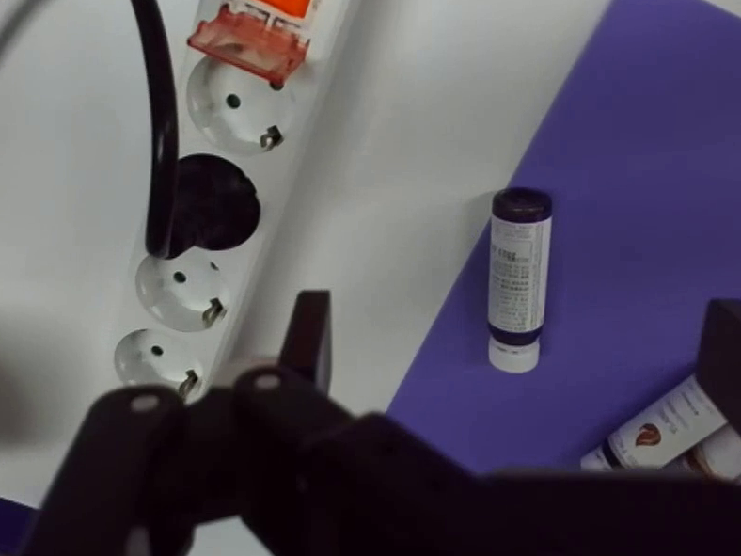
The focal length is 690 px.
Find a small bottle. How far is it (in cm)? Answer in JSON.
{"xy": [522, 206], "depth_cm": 27.2}
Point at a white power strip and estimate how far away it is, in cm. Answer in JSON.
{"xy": [246, 126], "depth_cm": 26.8}
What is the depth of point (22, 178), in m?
0.314
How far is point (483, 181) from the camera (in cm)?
29.2
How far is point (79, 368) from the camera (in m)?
0.357
